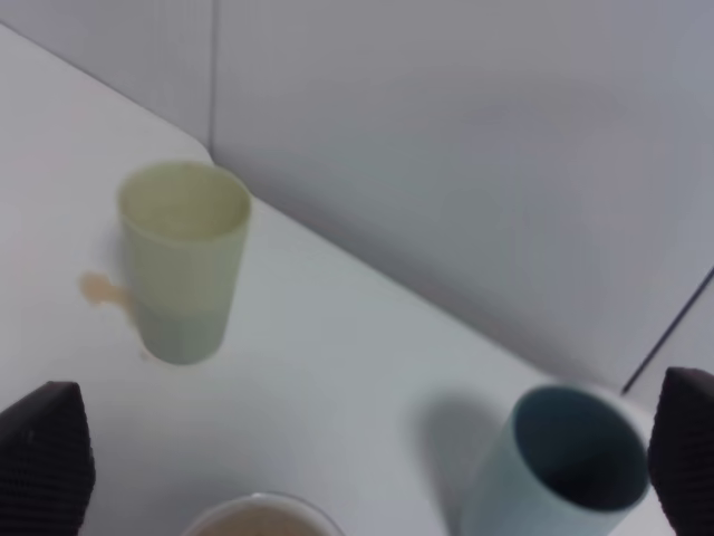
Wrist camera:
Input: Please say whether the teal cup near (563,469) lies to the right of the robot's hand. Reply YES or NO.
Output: YES
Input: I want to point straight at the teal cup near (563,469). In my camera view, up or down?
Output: Down
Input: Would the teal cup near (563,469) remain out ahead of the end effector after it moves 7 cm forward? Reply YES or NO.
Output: YES
